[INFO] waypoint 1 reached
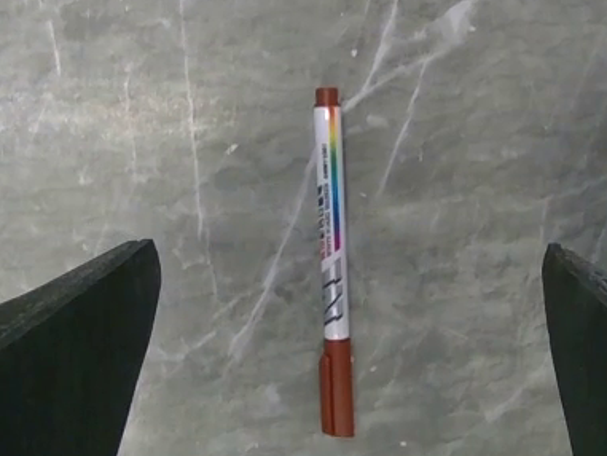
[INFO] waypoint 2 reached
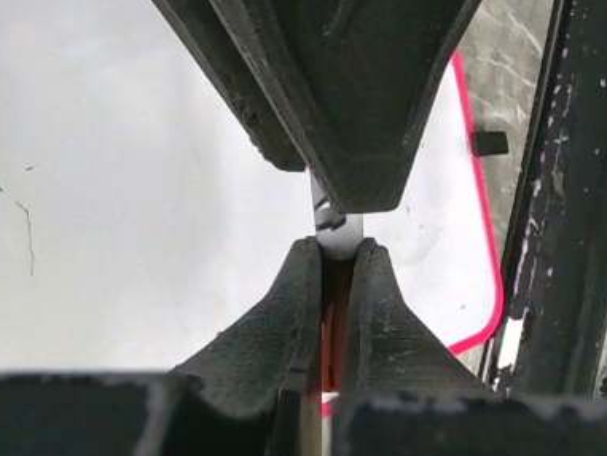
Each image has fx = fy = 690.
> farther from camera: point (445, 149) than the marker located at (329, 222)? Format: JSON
{"estimate": true}
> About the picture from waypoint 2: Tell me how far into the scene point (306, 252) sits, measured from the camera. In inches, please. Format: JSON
{"estimate_in": 5.2}
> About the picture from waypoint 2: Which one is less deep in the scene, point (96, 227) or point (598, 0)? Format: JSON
{"estimate": "point (96, 227)"}
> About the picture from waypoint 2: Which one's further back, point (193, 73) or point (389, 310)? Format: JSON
{"estimate": "point (193, 73)"}
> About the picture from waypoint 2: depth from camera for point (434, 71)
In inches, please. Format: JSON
{"estimate_in": 4.4}
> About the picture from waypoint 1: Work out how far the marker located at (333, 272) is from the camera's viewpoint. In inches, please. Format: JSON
{"estimate_in": 11.1}
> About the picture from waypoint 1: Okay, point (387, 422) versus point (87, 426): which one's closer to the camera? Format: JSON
{"estimate": "point (87, 426)"}
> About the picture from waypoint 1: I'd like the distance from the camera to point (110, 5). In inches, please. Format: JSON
{"estimate_in": 10.4}
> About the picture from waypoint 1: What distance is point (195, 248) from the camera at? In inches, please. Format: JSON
{"estimate_in": 10.9}
